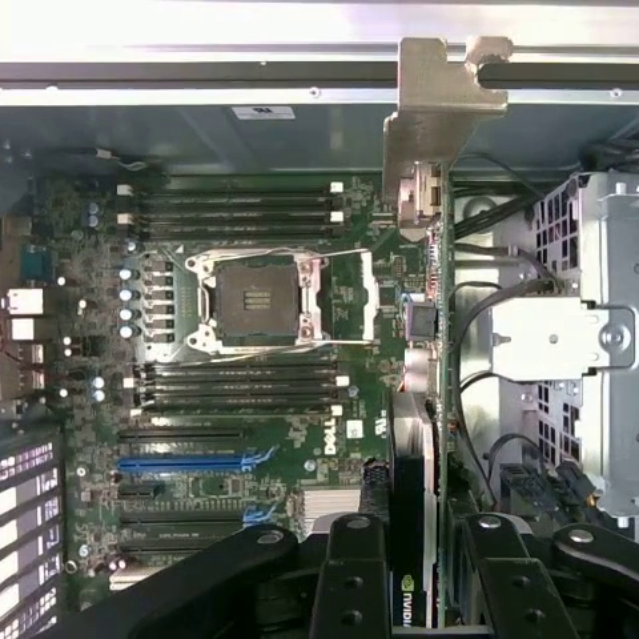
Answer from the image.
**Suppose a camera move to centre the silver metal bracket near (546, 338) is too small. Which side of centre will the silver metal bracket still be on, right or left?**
right

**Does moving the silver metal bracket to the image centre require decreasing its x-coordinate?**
yes

